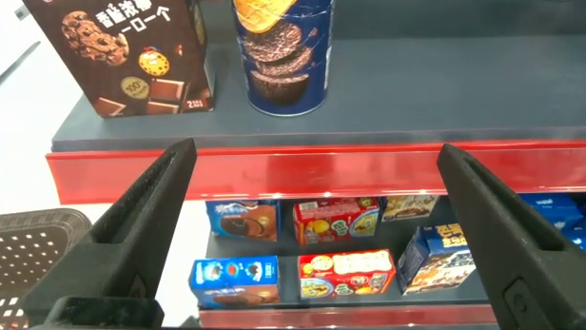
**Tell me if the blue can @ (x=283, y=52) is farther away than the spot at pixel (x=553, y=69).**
No.

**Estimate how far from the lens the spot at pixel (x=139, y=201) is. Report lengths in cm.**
9.1 centimeters.

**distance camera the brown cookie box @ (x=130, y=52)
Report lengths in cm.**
16.9 centimeters.

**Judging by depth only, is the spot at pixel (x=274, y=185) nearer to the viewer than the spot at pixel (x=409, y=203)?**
Yes.

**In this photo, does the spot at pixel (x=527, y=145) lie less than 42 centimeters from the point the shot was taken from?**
Yes.

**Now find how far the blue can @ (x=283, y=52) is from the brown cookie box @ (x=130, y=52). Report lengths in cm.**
8.4 centimeters.

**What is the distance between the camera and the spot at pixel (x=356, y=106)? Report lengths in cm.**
21.0 centimeters.

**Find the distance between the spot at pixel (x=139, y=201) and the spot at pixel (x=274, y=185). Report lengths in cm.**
11.7 centimeters.

